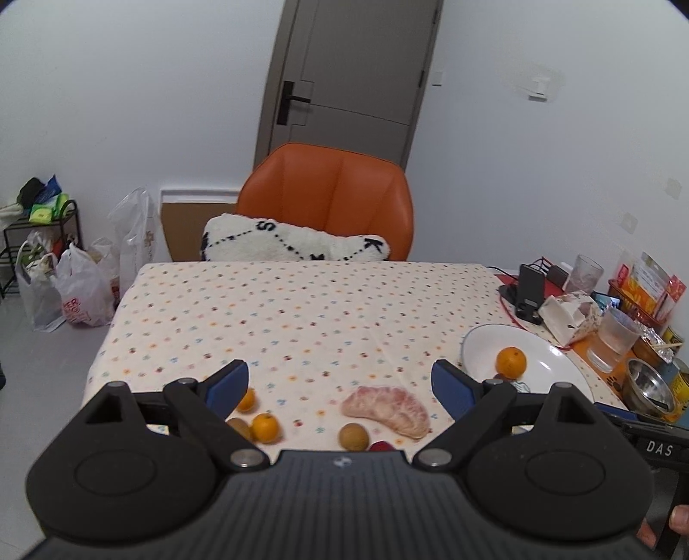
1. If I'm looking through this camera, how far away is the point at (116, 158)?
1257 mm.
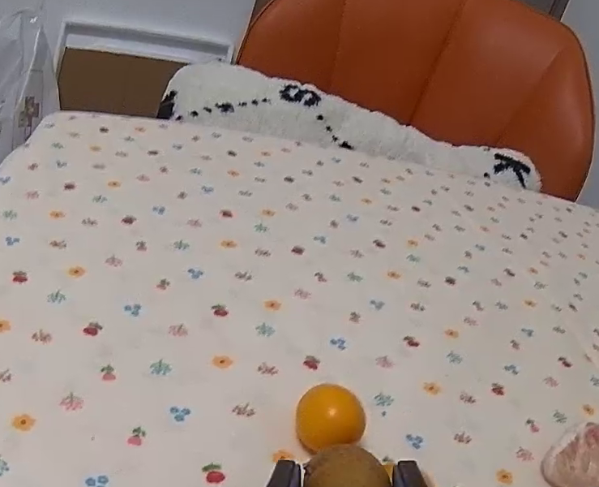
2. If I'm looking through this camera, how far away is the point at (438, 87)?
817 mm.
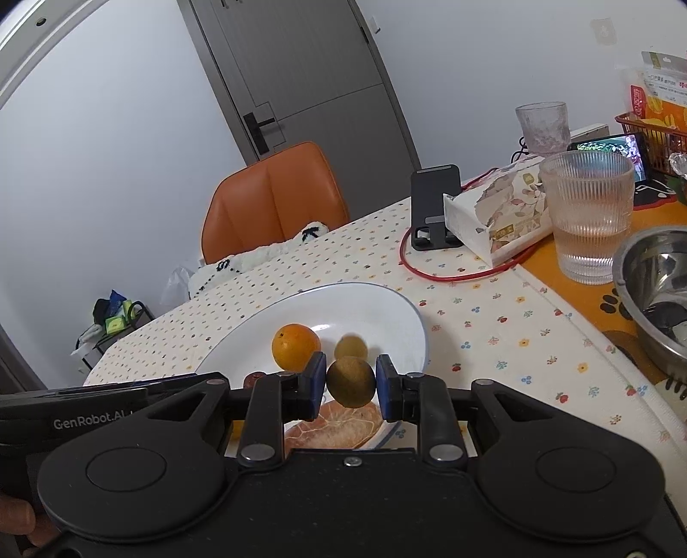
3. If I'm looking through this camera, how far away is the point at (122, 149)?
1354 mm.
